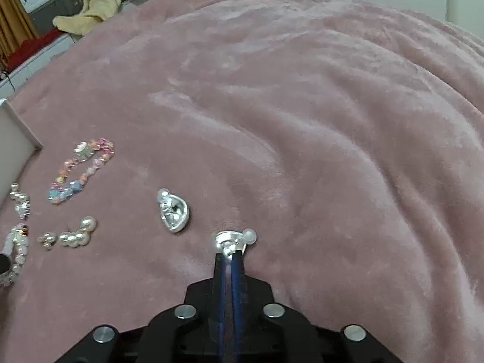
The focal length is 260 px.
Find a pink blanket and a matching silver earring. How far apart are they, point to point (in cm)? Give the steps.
Pink blanket: at (355, 122), depth ≈ 16.7 cm
Matching silver earring: at (175, 211), depth ≈ 16.5 cm
Difference in the image plane ≈ 14.0 cm
Depth difference = 16.7 - 16.5 = 0.2 cm
Total distance = sqrt(difference in the image plane^2 + depth difference^2) = sqrt(14.0^2 + 0.2^2) = 14.0 cm
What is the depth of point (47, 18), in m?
1.40
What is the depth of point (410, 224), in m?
0.12
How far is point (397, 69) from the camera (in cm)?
18.5
